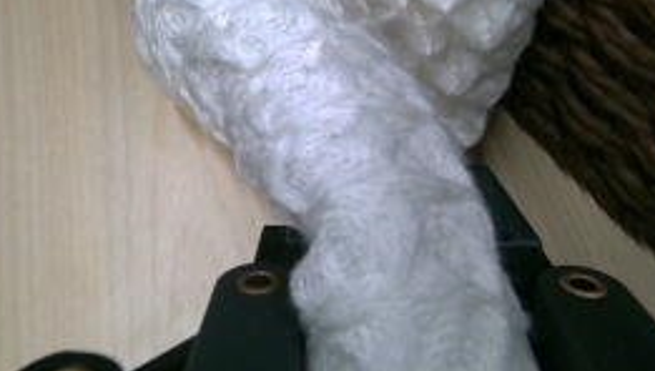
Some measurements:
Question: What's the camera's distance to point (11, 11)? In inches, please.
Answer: Around 6.4 inches.

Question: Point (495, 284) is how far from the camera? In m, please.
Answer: Around 0.066 metres.

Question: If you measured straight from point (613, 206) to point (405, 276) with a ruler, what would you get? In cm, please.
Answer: Around 9.0 centimetres.

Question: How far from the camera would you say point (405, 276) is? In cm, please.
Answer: Around 6.5 centimetres.

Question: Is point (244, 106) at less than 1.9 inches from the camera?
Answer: No.

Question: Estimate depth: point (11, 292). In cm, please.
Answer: Around 13.0 centimetres.

